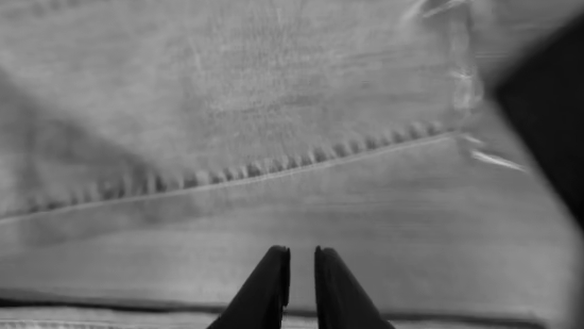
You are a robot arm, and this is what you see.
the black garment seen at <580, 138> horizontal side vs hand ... right
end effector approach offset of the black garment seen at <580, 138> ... 11 centimetres
